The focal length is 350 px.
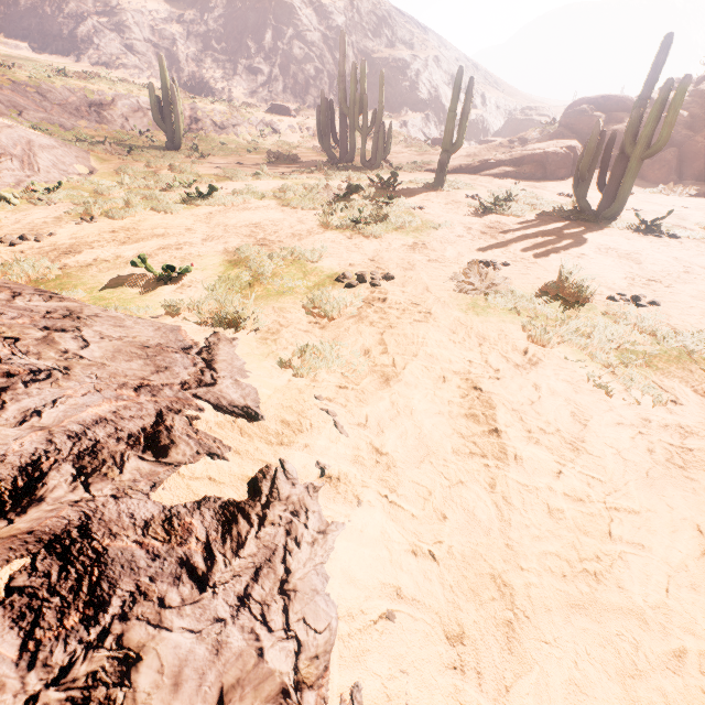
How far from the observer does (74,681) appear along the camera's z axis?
2.72 feet

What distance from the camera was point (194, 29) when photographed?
4394 cm

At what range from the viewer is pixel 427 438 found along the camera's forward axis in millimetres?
2539

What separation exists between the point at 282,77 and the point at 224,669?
53375mm

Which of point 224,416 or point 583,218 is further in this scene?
point 583,218

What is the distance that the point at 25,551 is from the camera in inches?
36.4

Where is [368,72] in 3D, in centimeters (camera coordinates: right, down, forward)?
(195, -3430, 4312)

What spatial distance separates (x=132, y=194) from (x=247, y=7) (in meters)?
53.8

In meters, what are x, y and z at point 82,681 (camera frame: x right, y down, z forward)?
(-0.64, 0.78, 0.84)

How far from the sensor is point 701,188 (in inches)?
541

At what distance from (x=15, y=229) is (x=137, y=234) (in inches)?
94.0

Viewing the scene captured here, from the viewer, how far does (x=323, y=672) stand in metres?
1.22

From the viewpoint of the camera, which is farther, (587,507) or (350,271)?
(350,271)

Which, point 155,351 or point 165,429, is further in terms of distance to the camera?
point 155,351

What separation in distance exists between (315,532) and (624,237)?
9760mm

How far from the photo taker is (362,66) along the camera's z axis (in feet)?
55.1

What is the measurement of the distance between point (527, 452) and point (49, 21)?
62551mm

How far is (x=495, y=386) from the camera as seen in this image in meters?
3.22

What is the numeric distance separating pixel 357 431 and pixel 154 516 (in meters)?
1.39

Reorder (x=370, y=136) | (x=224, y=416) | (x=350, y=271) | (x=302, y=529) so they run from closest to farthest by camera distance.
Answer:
(x=302, y=529)
(x=224, y=416)
(x=350, y=271)
(x=370, y=136)

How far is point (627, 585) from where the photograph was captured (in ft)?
5.92

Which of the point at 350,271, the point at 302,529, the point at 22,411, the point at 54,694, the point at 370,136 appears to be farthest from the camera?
the point at 370,136

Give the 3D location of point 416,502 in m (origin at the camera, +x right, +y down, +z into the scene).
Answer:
(0.37, 0.85, 2.00)
